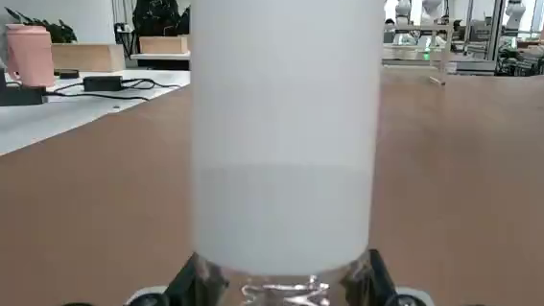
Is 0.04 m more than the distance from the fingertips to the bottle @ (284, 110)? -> no
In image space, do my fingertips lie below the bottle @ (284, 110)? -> yes
